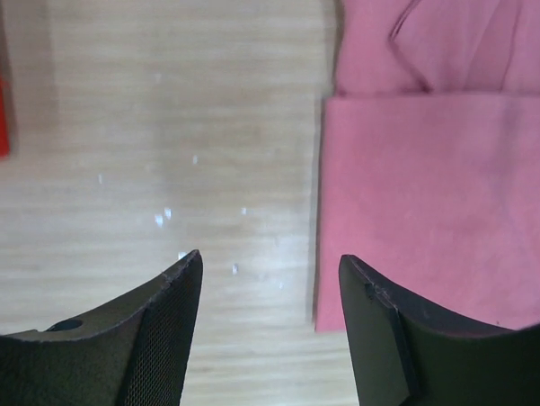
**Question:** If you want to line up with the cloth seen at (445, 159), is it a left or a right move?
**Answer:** Right!

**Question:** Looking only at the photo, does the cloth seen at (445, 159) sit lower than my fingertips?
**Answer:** No

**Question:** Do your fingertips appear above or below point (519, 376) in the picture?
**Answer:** Above

